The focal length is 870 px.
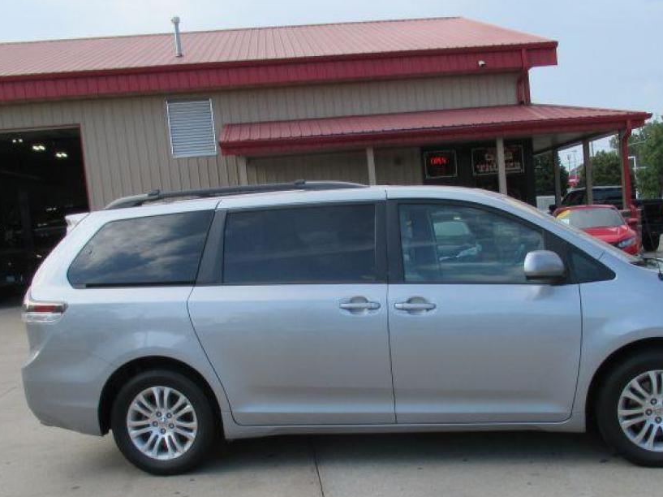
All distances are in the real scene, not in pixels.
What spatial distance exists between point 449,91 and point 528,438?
626 inches

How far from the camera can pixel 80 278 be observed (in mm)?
5856

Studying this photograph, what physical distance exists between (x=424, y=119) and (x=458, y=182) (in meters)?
2.33

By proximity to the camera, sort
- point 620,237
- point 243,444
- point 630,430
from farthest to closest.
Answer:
point 620,237, point 243,444, point 630,430

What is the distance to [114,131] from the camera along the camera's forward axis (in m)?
20.1

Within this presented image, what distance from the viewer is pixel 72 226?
247 inches

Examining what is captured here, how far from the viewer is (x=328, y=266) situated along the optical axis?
18.1 feet

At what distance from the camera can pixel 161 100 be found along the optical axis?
20158 mm

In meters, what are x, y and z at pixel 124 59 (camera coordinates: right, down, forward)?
(-4.91, -4.48, 21.59)

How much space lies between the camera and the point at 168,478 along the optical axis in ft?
18.5

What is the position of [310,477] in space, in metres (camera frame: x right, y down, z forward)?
(-0.13, 1.44, 5.40)

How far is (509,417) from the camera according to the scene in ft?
17.0

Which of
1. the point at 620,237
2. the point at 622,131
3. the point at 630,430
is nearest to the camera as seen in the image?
the point at 630,430

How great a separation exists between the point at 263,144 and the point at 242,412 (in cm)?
1341

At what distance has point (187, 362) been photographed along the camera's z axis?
18.1ft

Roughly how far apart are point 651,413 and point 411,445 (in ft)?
5.42

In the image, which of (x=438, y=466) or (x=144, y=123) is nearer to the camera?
(x=438, y=466)

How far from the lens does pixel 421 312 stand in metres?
5.24

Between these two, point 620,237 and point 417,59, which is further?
point 417,59

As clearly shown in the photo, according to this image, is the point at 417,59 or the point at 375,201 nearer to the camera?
the point at 375,201

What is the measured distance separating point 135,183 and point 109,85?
2177 mm

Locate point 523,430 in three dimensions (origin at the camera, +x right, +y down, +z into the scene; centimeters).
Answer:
(122, 115, 540)

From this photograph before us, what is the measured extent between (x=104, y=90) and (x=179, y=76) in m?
1.64
